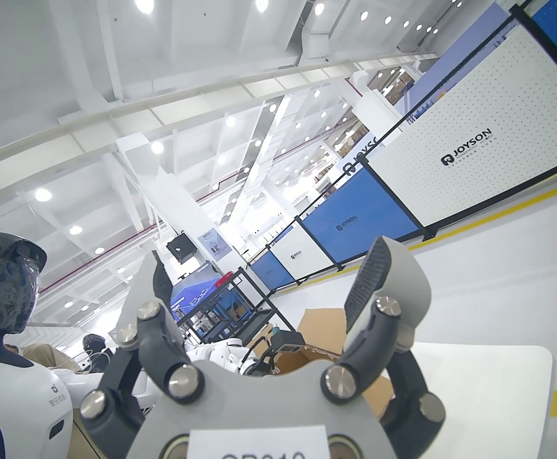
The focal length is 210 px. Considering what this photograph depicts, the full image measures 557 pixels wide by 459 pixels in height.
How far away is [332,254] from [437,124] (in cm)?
229.5

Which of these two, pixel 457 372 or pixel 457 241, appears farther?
pixel 457 241

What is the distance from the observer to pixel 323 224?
10.740 ft

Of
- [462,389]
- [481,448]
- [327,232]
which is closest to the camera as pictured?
[481,448]

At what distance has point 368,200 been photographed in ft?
8.293

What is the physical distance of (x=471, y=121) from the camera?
1.517 m

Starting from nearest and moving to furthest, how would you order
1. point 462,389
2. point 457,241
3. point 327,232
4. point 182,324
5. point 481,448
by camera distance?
point 481,448 < point 462,389 < point 182,324 < point 457,241 < point 327,232

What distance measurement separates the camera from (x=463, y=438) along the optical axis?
1.011ft

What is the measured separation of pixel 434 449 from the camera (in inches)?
12.93

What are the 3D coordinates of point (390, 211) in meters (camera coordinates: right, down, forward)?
(1.359, -0.218, 2.429)

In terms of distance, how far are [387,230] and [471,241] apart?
0.974 meters

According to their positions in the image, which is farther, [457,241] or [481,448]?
[457,241]

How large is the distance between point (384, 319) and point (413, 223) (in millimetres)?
2735

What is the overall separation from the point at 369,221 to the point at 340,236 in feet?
1.881

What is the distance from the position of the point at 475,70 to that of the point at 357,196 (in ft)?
4.967

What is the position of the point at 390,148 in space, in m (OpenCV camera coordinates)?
(1.167, -0.819, 2.046)

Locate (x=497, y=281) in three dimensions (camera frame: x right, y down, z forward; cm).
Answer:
(133.5, 29.6, 117.7)

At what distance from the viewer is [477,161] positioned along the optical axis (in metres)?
1.638

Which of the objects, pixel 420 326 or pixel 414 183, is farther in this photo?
pixel 414 183

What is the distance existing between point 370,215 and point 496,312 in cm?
170.7

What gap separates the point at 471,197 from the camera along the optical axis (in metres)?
1.817

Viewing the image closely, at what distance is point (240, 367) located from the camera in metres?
0.440

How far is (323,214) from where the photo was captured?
124.35 inches
